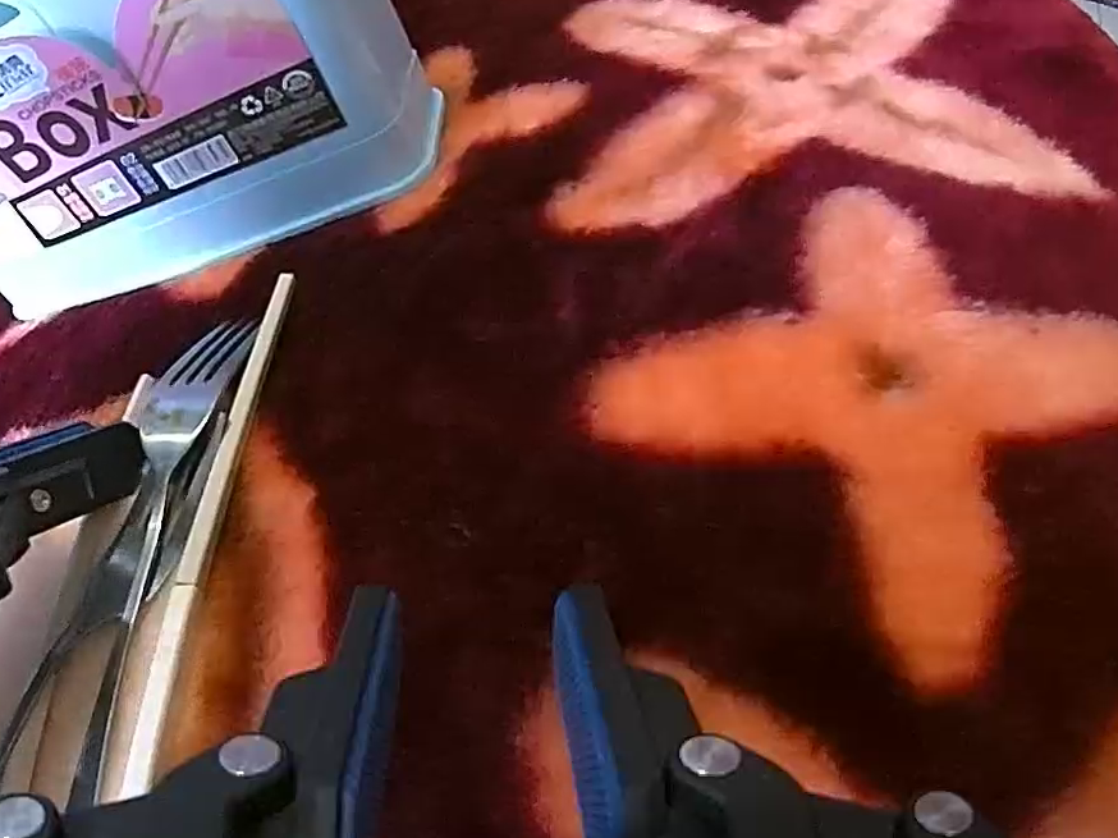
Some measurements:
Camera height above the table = 11.8 cm
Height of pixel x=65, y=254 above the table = 1.8 cm
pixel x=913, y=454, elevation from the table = 0.0 cm
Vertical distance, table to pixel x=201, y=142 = 3.5 cm
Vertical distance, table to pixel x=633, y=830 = 3.5 cm
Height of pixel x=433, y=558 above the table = 0.0 cm
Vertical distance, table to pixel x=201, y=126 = 4.0 cm
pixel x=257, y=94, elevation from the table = 4.2 cm
